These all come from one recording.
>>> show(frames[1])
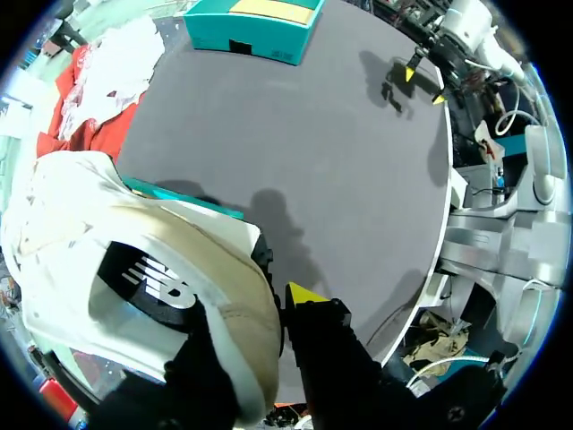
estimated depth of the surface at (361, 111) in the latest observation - 40.7 centimetres.
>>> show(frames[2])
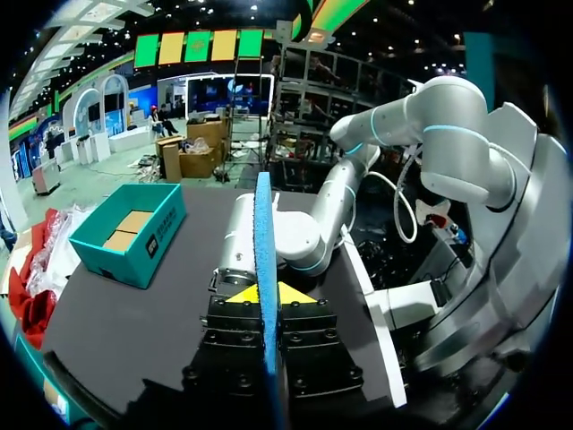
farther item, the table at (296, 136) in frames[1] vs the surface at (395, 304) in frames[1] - The surface at (395, 304) in frames[1].
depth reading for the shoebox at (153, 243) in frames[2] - 45.6 centimetres.
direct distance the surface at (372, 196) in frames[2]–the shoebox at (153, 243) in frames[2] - 274.1 centimetres.
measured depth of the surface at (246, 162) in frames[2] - 333.8 centimetres.
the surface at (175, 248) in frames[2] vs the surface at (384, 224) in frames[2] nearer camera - The surface at (175, 248) in frames[2].
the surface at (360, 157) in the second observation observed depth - 50.7 centimetres.
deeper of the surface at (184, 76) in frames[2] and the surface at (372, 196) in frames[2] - The surface at (184, 76) in frames[2].
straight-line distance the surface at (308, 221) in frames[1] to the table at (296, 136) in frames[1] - 18.9 centimetres.
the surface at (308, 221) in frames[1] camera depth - 40.2 centimetres.
